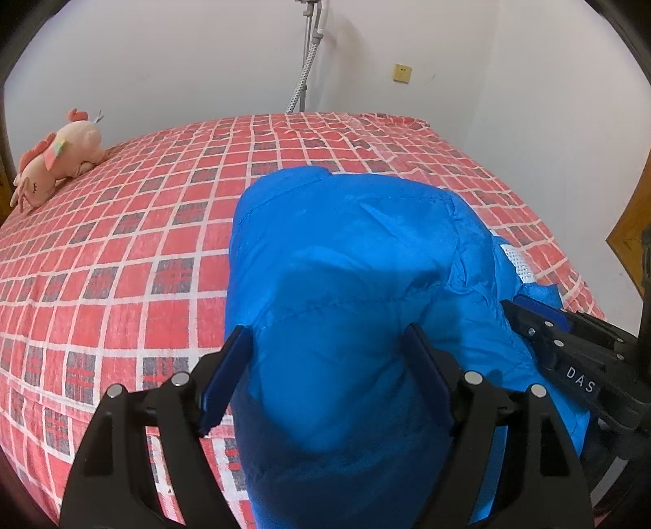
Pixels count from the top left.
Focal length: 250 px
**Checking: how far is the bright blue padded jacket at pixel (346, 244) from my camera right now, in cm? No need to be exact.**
Depth: 13 centimeters.

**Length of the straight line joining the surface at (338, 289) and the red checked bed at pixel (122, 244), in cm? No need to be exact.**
I get 27 centimeters.

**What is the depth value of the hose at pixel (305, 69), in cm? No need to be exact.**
It's roughly 68 centimeters from the lens.

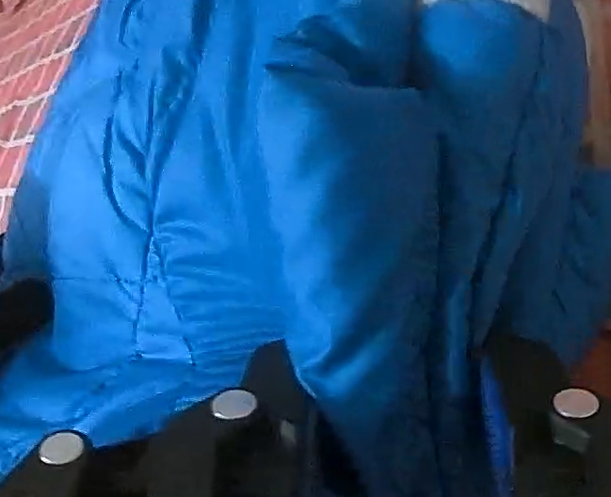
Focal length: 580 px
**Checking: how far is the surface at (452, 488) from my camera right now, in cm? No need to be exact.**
Depth: 10 centimeters.

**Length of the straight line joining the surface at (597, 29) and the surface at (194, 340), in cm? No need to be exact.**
I get 17 centimeters.

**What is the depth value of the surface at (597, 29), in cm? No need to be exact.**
It's roughly 18 centimeters from the lens.

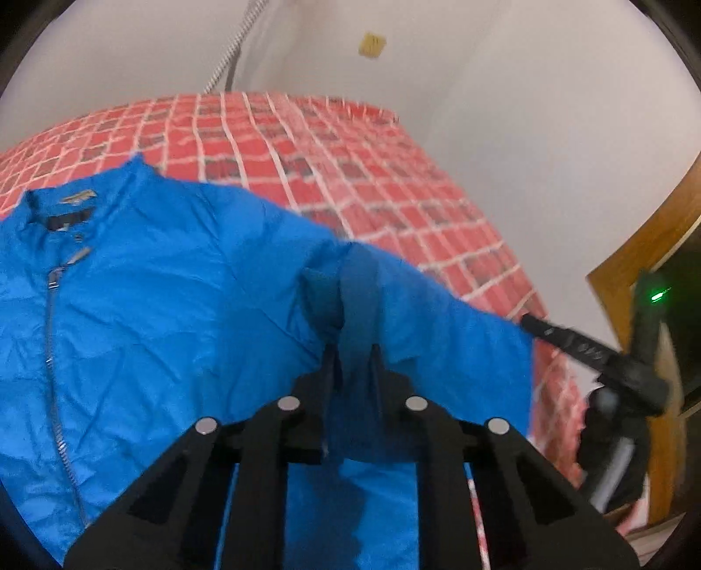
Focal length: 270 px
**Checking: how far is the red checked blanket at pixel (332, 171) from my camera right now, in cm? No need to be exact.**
Depth: 33 centimeters.

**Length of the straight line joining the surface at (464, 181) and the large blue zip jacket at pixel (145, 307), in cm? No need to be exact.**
I get 128 centimeters.

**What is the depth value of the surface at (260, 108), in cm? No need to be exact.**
It's roughly 38 centimeters from the lens.

